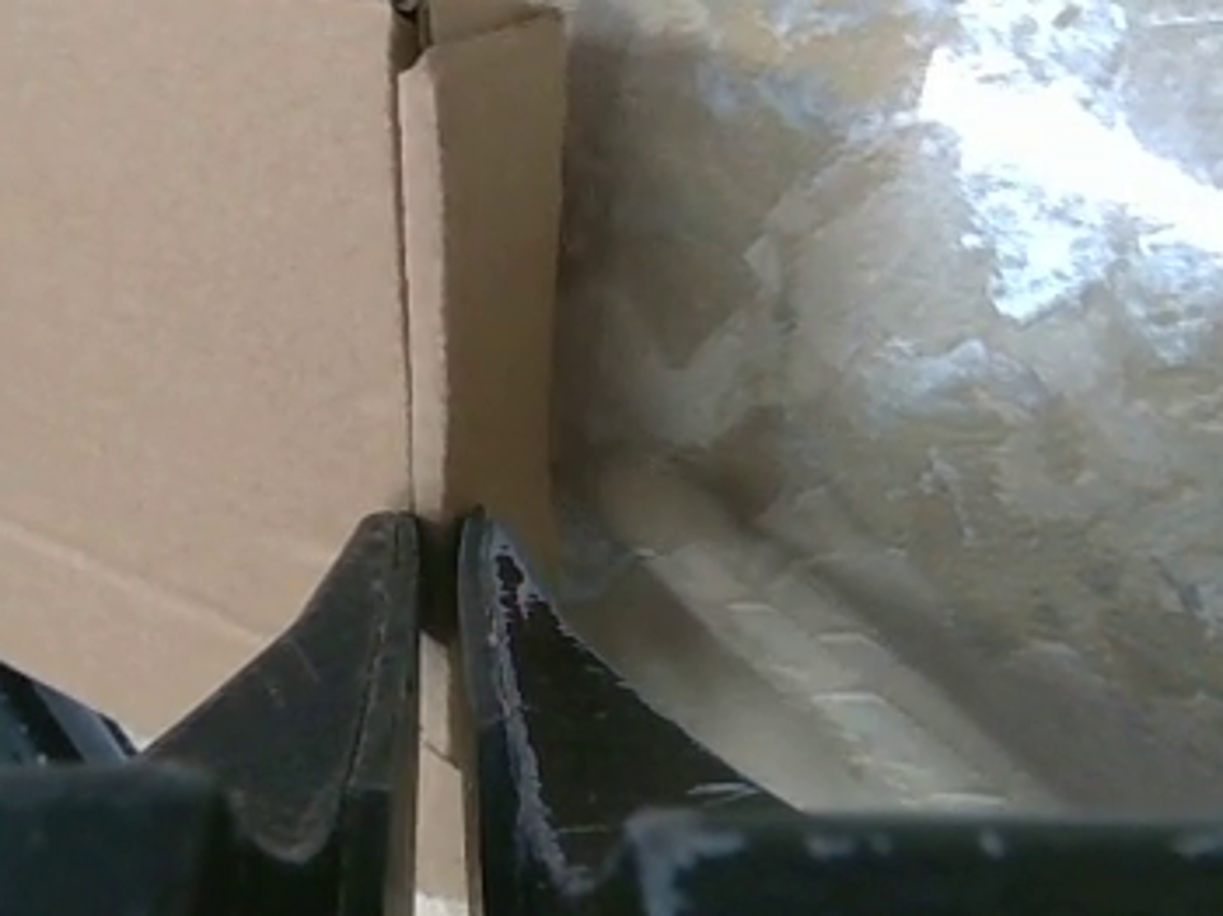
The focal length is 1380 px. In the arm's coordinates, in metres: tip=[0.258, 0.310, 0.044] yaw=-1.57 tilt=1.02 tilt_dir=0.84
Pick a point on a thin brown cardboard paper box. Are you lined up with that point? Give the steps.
Thin brown cardboard paper box: at (211, 242)
Where the gripper would land, going straight down: (655, 469)
Offset right in the picture: about -0.022 m
Offset up in the picture: about 0.031 m
Picture right, in the arm's axes = (cos(yaw), sin(yaw)) = (cos(-1.57), sin(-1.57)) = (0.001, -1.000)
Picture up, in the arm's axes = (-sin(yaw), cos(yaw)) = (1.000, 0.001)
Move = offset right * picture right + offset up * picture up = -0.022 * (0.001, -1.000) + 0.031 * (1.000, 0.001) = (0.031, 0.022) m
Goal = tip + move = (0.258, 0.310) + (0.031, 0.022) = (0.289, 0.332) m
Length of the move = sqrt(0.031^2 + 0.022^2) = 0.038 m
Lined up (within 0.02 m)? 0.038 >= 0.02, so no
